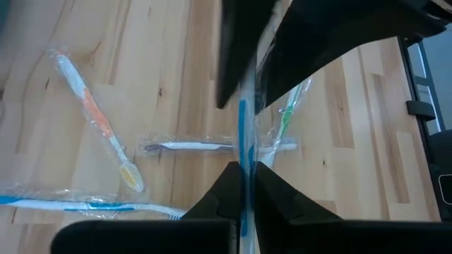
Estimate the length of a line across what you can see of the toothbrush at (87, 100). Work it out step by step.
Physical size: about 18.5 cm
Opposite edges: (58, 50), (140, 191)
Size in the image = sqrt((140 - 58)^2 + (191 - 50)^2) = 163 px
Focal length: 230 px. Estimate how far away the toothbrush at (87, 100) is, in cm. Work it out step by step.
Depth = focal length * physical size / size in the image = 230 * 18.5 / 163 = 26.1 cm
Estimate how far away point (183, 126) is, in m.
0.271
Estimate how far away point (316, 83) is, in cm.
34.8
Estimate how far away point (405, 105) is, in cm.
39.0
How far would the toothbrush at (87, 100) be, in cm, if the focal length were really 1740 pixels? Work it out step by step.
Depth = focal length * physical size / size in the image = 1740 * 18.5 / 163 = 197.5 cm
